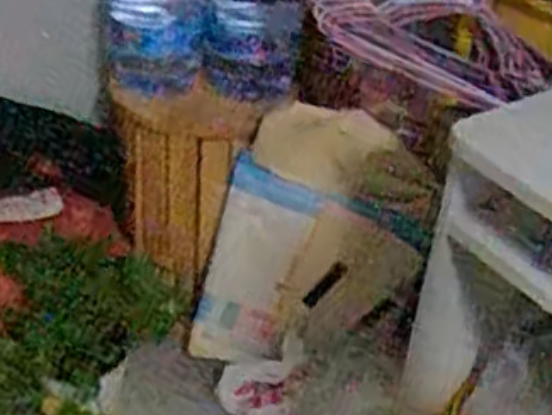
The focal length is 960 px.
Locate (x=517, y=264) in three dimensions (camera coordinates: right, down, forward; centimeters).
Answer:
(31.2, 7.4, 123.4)

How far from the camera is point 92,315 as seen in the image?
1778 mm

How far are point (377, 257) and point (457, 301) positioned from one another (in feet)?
0.772

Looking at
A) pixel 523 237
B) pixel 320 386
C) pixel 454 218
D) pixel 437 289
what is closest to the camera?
pixel 523 237

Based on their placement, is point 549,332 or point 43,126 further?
point 43,126

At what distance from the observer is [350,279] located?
1.725 m

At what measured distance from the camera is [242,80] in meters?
1.717

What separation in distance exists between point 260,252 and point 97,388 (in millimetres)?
386

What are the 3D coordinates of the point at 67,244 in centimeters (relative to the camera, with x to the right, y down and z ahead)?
(-38.5, 6.8, 180.8)

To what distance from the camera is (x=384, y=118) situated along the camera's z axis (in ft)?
5.203

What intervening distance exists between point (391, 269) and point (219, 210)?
13.66 inches

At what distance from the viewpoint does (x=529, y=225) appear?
1.169 meters

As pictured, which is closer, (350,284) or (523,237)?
(523,237)

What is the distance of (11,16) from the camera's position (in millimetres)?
1774

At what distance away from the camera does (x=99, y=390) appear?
1.606 metres

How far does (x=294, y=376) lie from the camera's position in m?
1.738

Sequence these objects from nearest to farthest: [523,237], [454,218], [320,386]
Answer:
[523,237], [454,218], [320,386]

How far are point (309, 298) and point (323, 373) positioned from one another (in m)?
0.136

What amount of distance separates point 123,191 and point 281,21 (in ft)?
1.477

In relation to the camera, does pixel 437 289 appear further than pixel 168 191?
No

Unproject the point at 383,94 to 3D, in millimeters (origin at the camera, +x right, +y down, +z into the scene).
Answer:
(174, -183, 1561)

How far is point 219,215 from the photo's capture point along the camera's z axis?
5.924 ft

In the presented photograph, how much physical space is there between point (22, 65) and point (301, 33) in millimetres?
535
